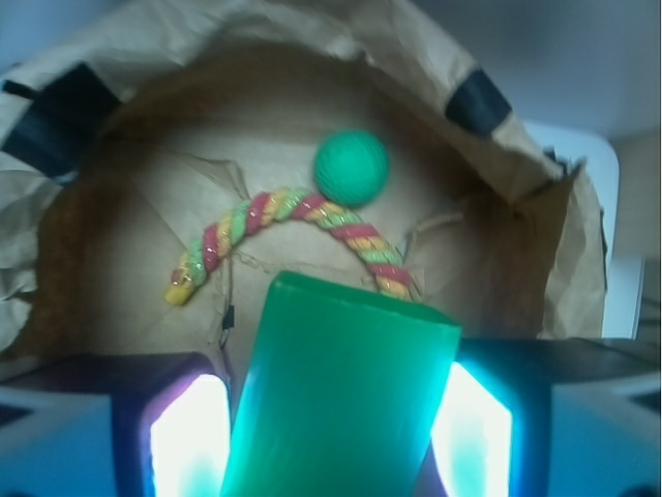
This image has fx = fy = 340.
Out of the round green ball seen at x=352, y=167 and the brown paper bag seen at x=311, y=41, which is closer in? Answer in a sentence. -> Of the round green ball seen at x=352, y=167 and the brown paper bag seen at x=311, y=41, the one in front from the camera's view is the brown paper bag.
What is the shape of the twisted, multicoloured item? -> It is curved into an arch.
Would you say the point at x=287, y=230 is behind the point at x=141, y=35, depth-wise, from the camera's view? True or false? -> True.
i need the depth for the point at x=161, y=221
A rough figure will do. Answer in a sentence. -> From the viewpoint of this photo, the point at x=161, y=221 is 198mm away.
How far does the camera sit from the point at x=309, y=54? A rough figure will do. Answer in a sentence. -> From the viewpoint of this photo, the point at x=309, y=54 is 135mm away.
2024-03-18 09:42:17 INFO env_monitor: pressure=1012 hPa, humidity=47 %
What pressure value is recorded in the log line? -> The recorded pressure is 1012 hPa.
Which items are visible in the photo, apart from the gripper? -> Ball, twisted rope-like item, block, brown paper
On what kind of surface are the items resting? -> Crumpled brown paper
